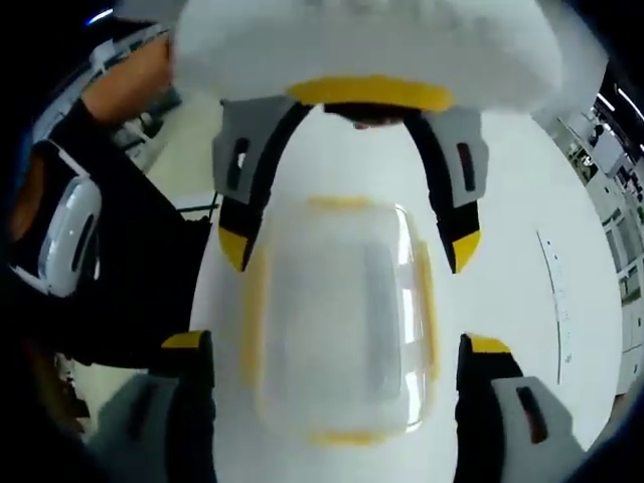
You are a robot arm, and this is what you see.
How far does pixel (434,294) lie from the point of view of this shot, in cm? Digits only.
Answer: 23.1
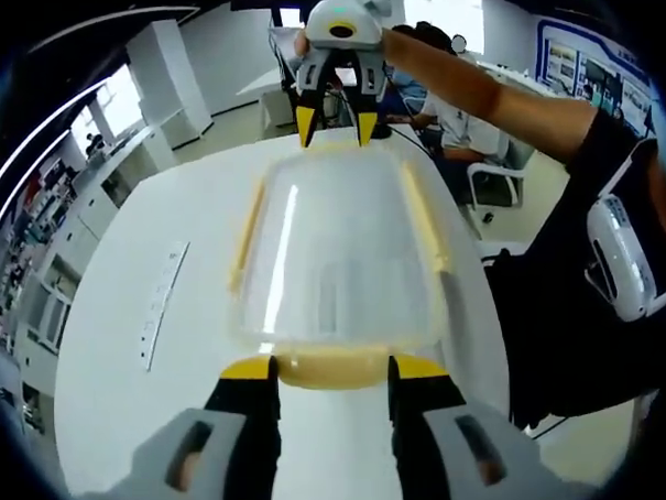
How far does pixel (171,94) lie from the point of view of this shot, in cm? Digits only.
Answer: 244.6
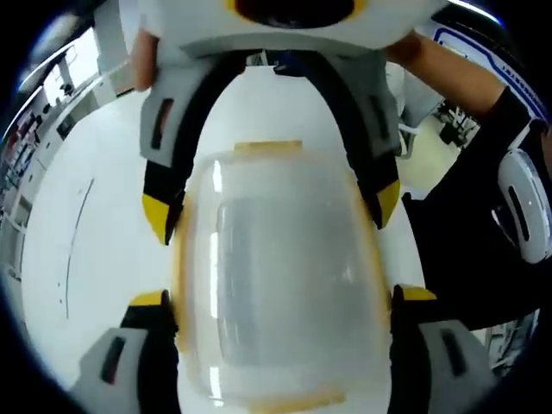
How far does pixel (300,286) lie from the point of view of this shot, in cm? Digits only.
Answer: 17.3
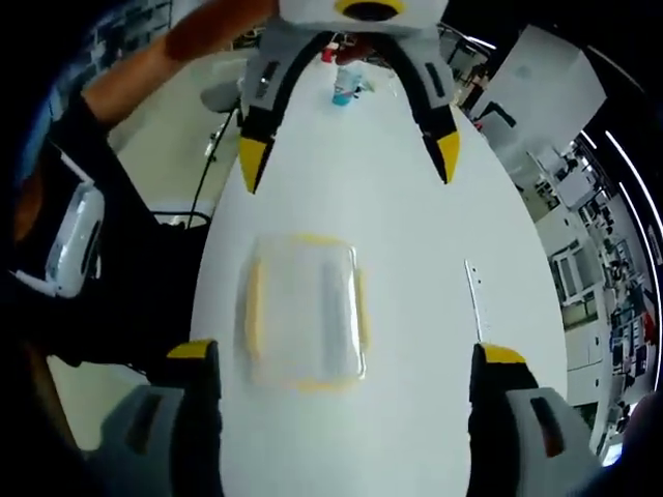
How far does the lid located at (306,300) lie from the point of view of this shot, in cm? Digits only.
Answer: 35.1
